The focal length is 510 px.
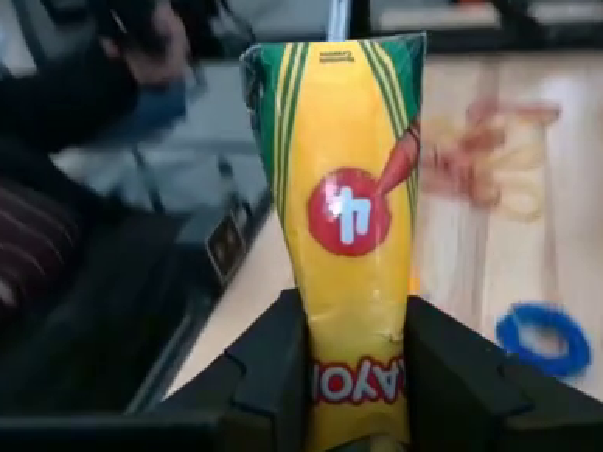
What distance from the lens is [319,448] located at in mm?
87

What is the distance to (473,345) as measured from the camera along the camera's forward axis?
0.253 ft

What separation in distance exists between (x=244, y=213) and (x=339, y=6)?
1.089ft

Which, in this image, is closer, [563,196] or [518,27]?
[563,196]

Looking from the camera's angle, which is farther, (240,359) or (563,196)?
(563,196)

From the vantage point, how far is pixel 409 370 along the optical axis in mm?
89

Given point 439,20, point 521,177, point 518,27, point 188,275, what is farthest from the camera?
point 439,20

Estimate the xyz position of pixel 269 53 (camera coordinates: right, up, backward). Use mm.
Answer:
(-6, 31, -88)

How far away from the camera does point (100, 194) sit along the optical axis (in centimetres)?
72.9

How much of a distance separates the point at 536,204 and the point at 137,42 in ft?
1.649

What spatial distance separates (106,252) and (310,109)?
594 millimetres

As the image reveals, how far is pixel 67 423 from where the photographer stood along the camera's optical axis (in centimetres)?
3.4

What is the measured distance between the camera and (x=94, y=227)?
67.3 centimetres

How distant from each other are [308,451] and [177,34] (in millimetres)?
648

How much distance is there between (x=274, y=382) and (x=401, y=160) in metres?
0.044

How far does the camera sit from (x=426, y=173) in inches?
18.28

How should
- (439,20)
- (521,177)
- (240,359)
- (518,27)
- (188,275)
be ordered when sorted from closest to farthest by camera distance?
1. (240,359)
2. (188,275)
3. (521,177)
4. (518,27)
5. (439,20)

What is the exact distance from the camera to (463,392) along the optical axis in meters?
0.068

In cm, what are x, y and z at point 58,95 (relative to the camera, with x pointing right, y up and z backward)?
(-31.3, 16.8, -63.7)

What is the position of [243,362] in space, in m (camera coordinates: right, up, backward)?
(-0.008, -0.019, -0.071)

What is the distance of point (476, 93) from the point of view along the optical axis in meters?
0.567

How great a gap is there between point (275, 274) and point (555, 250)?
0.684ft
